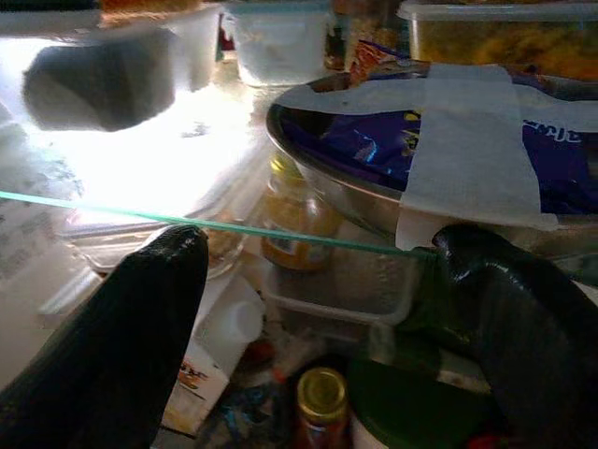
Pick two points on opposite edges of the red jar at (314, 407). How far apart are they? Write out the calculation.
Physical size ≈ 3.7 cm
Endpoints: (296, 407), (348, 407)
Size in pixels = 348 − 296 = 52 px
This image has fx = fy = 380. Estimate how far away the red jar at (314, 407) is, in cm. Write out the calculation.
Depth = focal length × physical size ÷ size in pixels = 380 × 3.7 ÷ 52 = 27.0 cm
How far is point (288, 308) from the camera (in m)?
0.282
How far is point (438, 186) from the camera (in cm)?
10.0
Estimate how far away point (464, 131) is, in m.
0.125
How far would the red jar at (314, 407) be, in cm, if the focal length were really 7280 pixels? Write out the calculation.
Depth = focal length × physical size ÷ size in pixels = 7280 × 3.7 ÷ 52 = 518.0 cm
